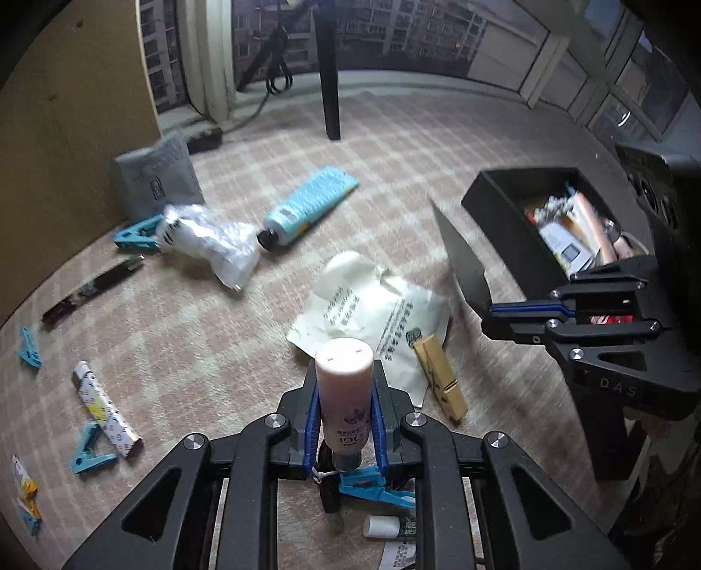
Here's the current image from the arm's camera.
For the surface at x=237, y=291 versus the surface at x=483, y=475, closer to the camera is the surface at x=483, y=475.
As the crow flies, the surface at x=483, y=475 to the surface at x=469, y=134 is 43 cm.
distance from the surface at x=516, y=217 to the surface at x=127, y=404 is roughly 34 cm
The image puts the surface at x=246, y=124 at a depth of 26 cm.
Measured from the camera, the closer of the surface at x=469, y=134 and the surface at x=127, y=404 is the surface at x=127, y=404.
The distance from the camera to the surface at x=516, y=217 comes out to 19 cm.
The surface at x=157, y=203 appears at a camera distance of 17 cm.
